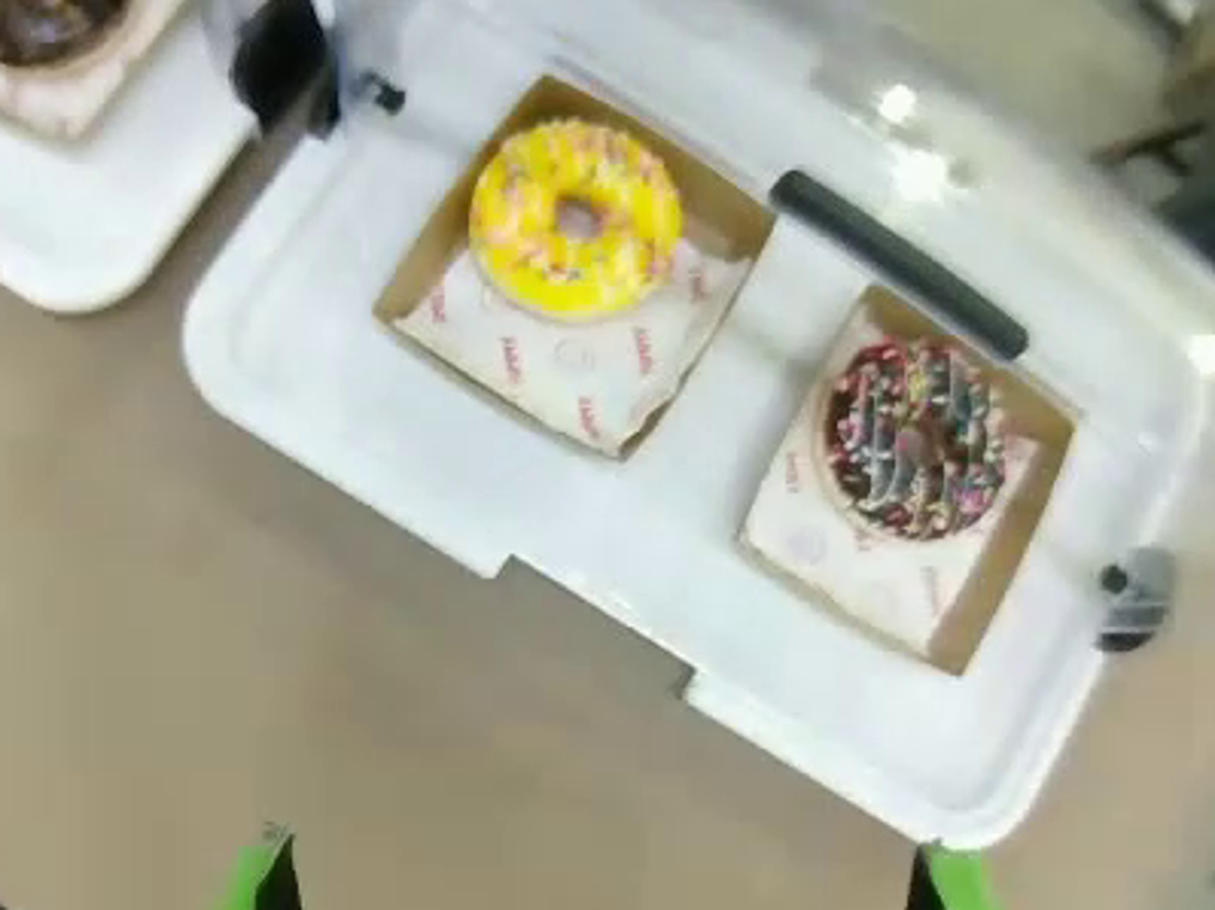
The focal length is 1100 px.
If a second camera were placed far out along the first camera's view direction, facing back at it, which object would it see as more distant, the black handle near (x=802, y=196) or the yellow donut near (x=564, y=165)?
The black handle.
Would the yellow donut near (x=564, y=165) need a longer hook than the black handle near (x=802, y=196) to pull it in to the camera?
Yes.
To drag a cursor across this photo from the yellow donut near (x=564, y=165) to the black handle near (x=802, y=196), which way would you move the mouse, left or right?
Right.
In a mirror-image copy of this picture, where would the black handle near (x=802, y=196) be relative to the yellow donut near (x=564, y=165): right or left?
Left.
